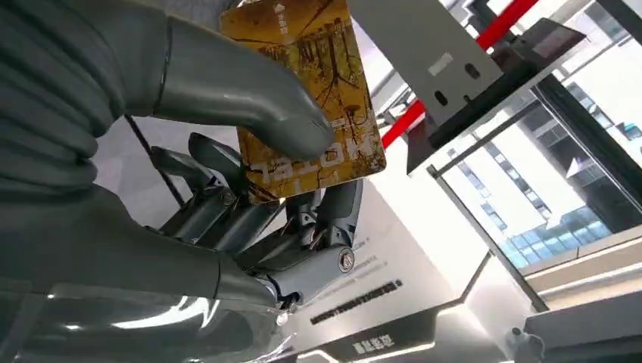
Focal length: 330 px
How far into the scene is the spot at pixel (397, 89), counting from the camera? roughly 358.7 cm
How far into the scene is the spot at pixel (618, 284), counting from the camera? roughly 347.3 cm
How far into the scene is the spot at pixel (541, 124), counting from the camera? roughly 323.7 cm
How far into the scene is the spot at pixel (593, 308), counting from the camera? roughly 274.7 cm
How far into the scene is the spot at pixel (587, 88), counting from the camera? roughly 277.3 cm
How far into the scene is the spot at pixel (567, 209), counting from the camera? roughly 333.8 cm
